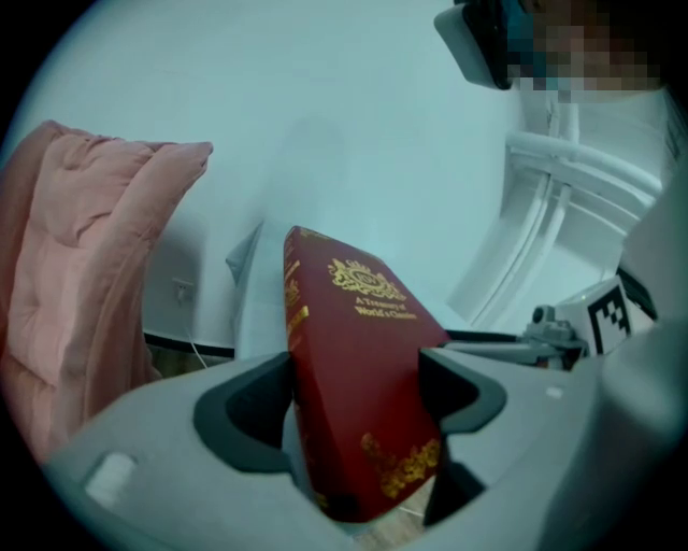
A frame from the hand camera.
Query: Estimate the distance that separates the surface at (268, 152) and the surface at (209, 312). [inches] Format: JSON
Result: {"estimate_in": 24.7}
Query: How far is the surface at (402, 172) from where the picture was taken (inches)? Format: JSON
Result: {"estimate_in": 24.0}
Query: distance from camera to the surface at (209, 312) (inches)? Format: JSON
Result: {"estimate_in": 20.9}
